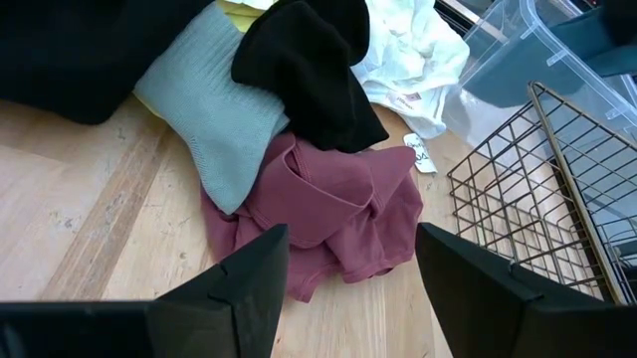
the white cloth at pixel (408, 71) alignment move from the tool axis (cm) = 9.0 right, 4.4 up
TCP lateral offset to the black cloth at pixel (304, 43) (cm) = 2.1 left
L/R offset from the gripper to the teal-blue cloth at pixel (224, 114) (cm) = 7.1 left
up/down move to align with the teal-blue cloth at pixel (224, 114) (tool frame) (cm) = 2.3 up
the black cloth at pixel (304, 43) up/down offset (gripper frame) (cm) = 6.6 up
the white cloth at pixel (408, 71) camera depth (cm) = 36.4
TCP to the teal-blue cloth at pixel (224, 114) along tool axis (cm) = 11.1
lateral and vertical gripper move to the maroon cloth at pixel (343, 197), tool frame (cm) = 0.5 right, 2.8 down
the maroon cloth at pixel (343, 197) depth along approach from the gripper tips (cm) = 9.5
